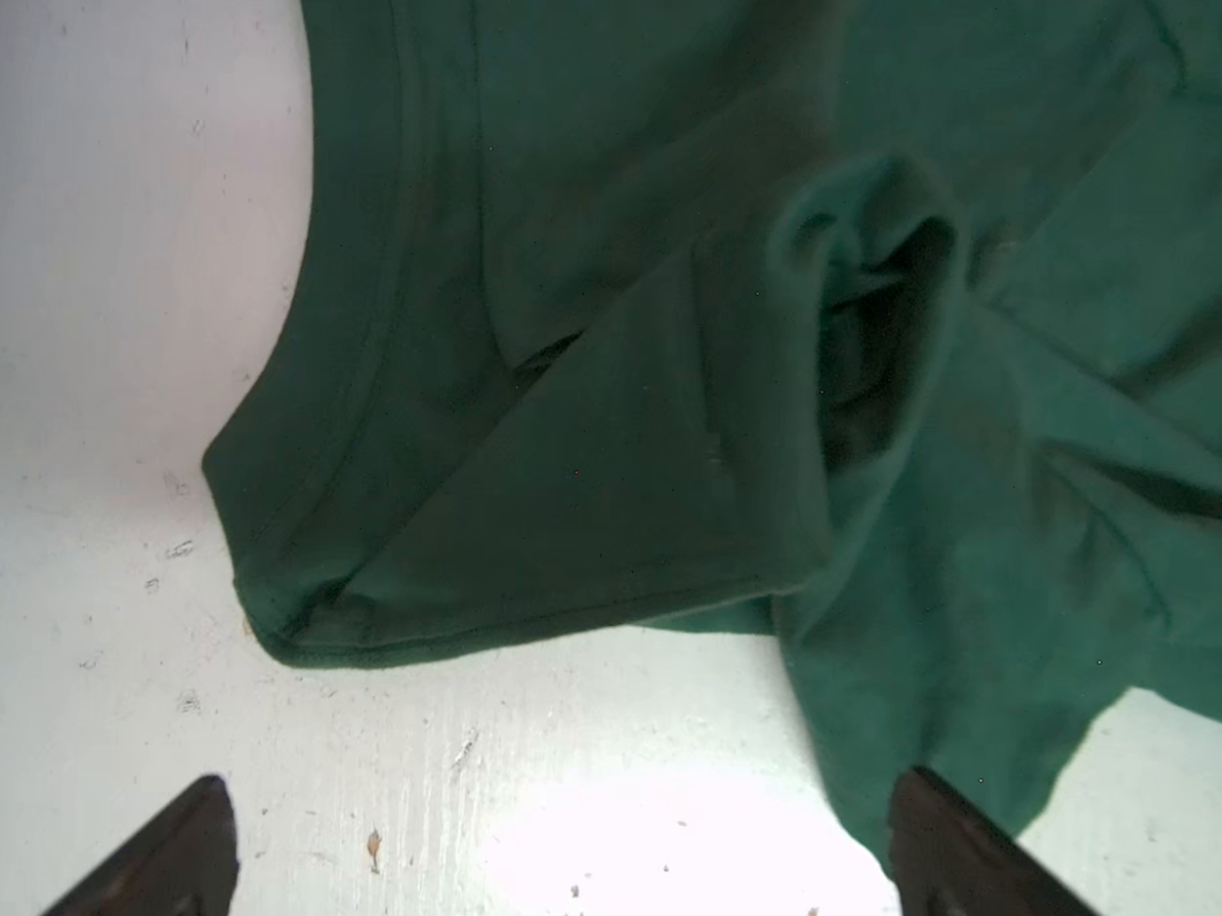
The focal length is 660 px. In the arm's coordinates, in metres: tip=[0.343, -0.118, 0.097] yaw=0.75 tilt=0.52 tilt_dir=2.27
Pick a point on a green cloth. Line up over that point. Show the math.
Green cloth: pixel (895, 274)
Where the gripper would land: (537, 663)
Offset right in the image ≈ 0.066 m
Offset up in the image ≈ 0.083 m
Image right, in the arm's axes = (cos(yaw), sin(yaw)) = (cos(0.75), sin(0.75)) = (0.732, 0.682)
Image up, in the arm's axes = (-sin(yaw), cos(yaw)) = (-0.682, 0.732)
Move = offset right · image right + offset up · image up = 0.066 · (0.732, 0.682) + 0.083 · (-0.682, 0.732) = (-0.008, 0.106) m
Target = tip + move = (0.343, -0.118) + (-0.008, 0.106) = (0.335, -0.012) m
Length of the move = √((-0.008)² + 0.106²) = 0.106 m
Lined up before moving (within 0.02 m)? 0.106 ≥ 0.02, so no
